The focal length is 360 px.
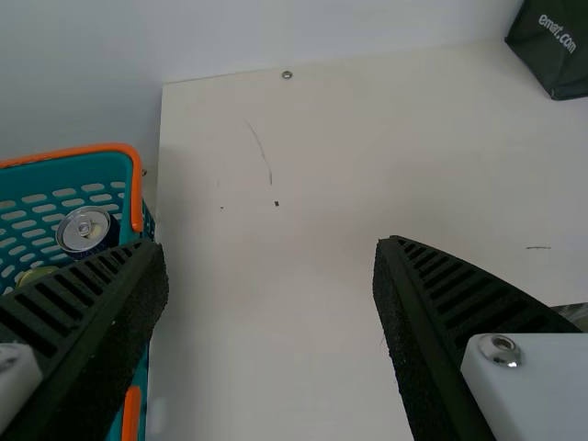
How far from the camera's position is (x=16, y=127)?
51.0cm

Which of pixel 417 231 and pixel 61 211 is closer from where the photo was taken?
pixel 417 231

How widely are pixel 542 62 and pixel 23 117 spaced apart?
2.291 feet

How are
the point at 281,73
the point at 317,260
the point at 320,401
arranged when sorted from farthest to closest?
the point at 281,73
the point at 317,260
the point at 320,401

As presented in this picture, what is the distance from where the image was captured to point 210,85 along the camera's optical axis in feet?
1.584

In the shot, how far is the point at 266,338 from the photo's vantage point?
0.309 meters

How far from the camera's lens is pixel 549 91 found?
1.450ft

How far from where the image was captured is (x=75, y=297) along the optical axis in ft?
0.279

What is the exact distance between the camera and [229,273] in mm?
343

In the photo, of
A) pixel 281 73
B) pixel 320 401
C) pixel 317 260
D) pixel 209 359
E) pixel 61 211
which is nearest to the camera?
pixel 320 401

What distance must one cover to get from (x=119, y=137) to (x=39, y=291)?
53.2cm

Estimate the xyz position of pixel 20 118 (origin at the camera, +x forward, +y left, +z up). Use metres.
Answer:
(0.500, 0.386, 0.136)

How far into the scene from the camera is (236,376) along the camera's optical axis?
0.295 m

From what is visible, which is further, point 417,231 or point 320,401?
point 417,231

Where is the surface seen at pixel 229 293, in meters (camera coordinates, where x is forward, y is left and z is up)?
(0.332, 0.060, -0.073)

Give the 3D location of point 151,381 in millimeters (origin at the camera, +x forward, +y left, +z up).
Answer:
(296, 119, -139)

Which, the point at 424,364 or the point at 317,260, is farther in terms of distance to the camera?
the point at 317,260

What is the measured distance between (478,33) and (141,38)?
0.449 meters

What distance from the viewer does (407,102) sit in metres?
0.449

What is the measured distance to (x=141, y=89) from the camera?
0.492 m

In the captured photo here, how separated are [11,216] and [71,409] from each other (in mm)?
464

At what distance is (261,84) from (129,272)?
425 mm

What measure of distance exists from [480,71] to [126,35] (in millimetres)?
455
